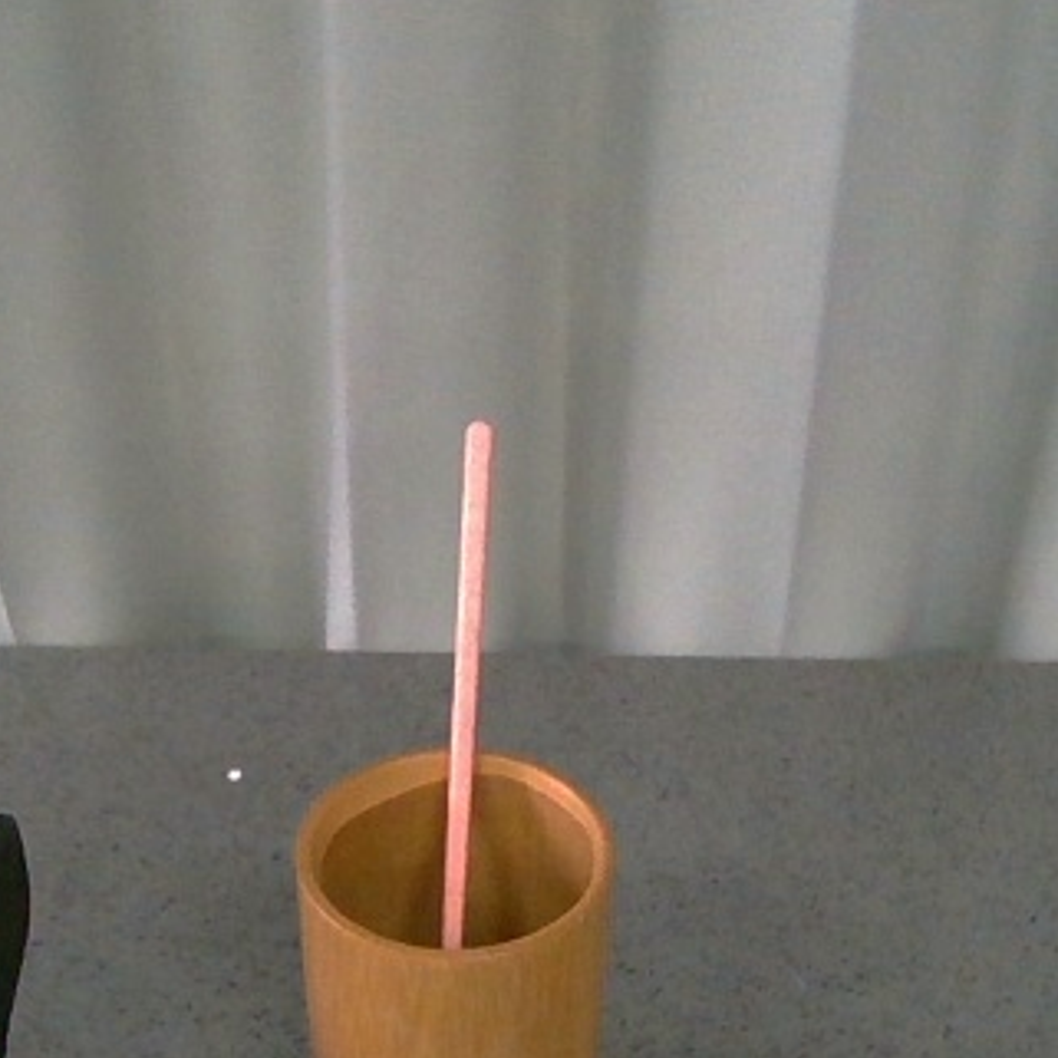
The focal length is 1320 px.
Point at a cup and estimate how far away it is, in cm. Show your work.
Position in the image: (456, 1056)
Edges: (311, 1020), (598, 1020)
Size in the image = 598 - 311 = 287 px
Actual size: about 7.4 cm
Depth = focal length * actual size / size in the image = 1320 * 7.4 / 287 = 34.0 cm
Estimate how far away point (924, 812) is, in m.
0.549
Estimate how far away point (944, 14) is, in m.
0.495
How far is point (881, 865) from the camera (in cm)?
52.0
